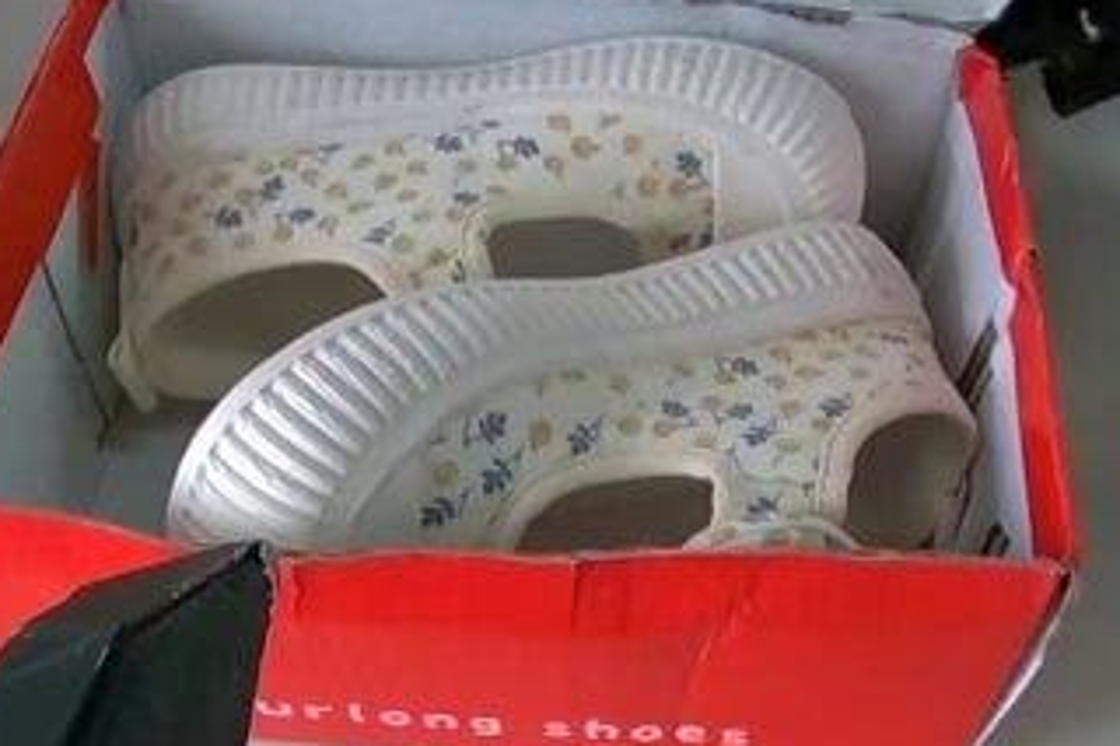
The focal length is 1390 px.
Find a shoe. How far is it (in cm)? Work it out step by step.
Pixel: (288, 194)
Edge pixels: (125, 257), (799, 69)
Size in pixels = sqrt((799 - 125)**2 + (257 - 69)**2) = 700 px
Actual size ~ 14.9 cm
Depth = focal length * actual size / size in pixels = 1390 * 14.9 / 700 = 29.6 cm
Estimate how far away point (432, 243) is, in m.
0.281
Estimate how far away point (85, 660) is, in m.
0.076
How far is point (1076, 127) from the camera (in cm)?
39.4
